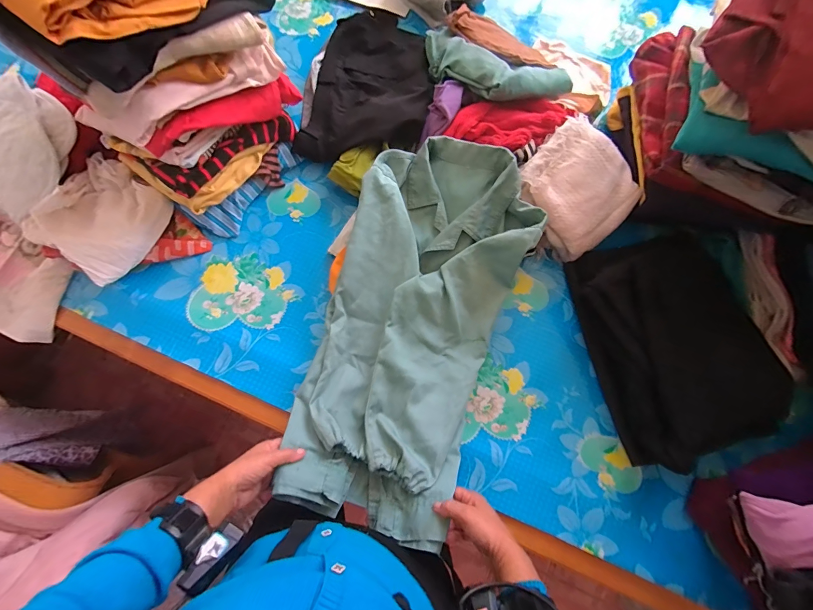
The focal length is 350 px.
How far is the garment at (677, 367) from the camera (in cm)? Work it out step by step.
Opposite edges: (585, 253), (691, 471)
Physical size ≈ 44.0 cm
Size in the image = √((691 − 585)² + (471 − 253)²) = 242 px
Depth = focal length × physical size ÷ size in the image = 350 × 44.0 ÷ 242 = 63.6 cm
